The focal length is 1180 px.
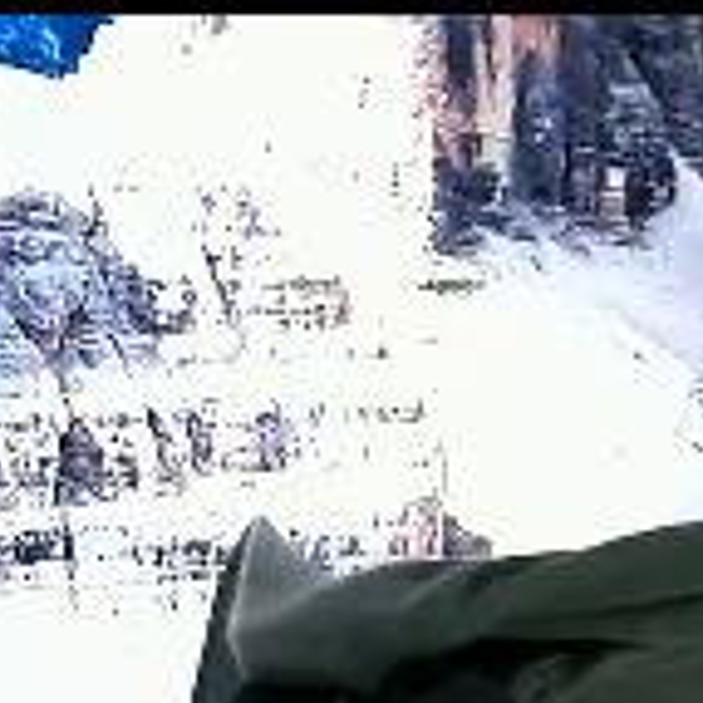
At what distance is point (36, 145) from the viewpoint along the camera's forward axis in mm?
439

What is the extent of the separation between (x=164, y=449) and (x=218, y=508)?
0.029 meters

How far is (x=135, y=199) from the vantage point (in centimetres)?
44.1

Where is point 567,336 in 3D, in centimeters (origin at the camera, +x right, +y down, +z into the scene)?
(8.7, -0.6, 47.8)

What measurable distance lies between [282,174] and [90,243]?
0.078 m

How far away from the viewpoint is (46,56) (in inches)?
17.33

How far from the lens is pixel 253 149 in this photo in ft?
1.493

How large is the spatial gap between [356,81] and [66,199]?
0.400 feet

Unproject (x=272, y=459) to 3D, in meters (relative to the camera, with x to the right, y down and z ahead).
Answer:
(-0.029, 0.040, 0.440)

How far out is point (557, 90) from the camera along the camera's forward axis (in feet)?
1.609

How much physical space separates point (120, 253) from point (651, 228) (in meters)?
0.216

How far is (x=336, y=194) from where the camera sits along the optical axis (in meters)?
0.461

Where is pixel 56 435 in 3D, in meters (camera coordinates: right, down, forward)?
(-0.106, 0.030, 0.421)

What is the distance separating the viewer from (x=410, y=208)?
46.8 centimetres

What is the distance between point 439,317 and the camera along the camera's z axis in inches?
18.31

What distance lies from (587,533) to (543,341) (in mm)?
78

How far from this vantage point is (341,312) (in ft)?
1.493

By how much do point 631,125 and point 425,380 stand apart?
14.0cm
